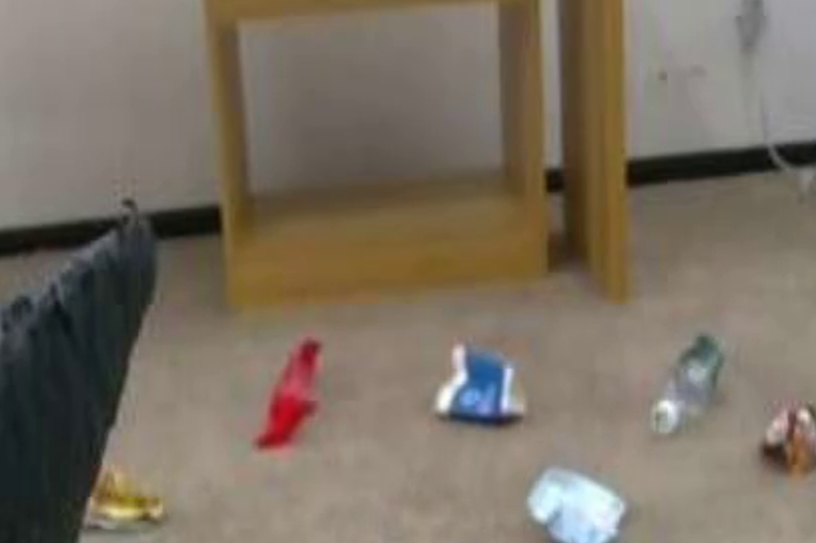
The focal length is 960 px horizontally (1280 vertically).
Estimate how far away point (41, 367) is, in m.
0.073
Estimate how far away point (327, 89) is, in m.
2.122
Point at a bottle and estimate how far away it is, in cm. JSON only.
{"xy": [692, 379], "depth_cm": 126.8}
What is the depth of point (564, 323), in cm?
157.9
